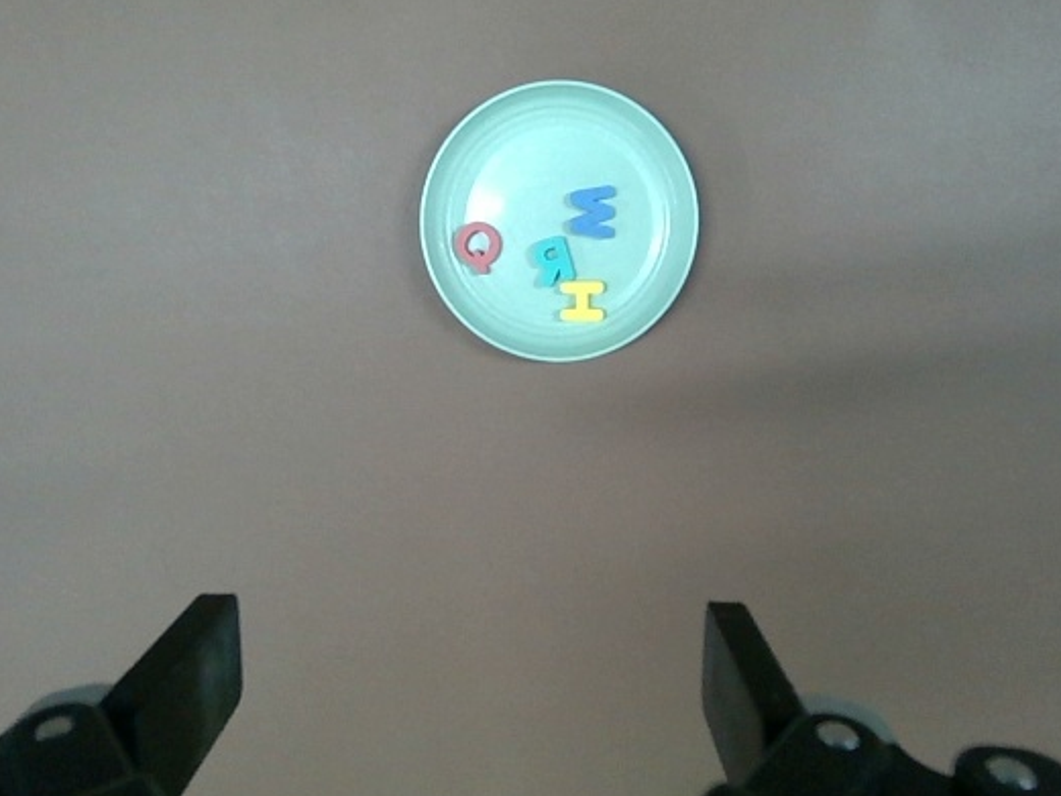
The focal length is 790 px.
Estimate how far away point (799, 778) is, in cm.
9.7
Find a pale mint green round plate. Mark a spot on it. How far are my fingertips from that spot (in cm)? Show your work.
Where the fingertips would meet: pixel (474, 640), depth ~ 16.4 cm
Pale mint green round plate: pixel (652, 151), depth ~ 56.7 cm
Ahead = object depth - fingertip depth = 56.7 - 16.4 = 40.3 cm
Right of the fingertips ~ 10.3 cm
Down from the fingertips ~ -19.9 cm
Distance = sqrt(ahead**2 + right**2 + down**2) = sqrt(40.3**2 + 10.3**2 + (-19.9)**2) = 46.1 cm
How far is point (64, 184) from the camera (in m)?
0.59
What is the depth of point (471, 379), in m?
0.61
